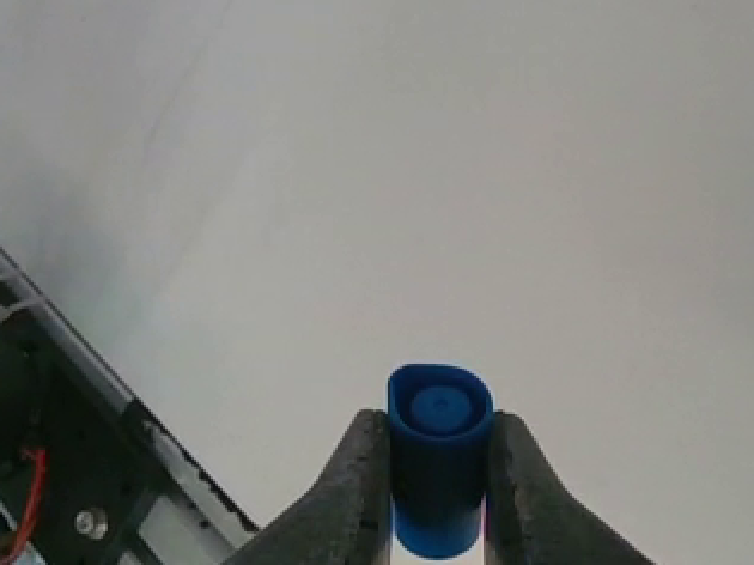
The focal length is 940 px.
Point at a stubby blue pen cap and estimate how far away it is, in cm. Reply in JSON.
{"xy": [439, 460], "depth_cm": 13.5}
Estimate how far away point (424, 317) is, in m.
0.351
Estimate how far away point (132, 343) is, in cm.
42.5
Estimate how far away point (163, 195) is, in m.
0.433
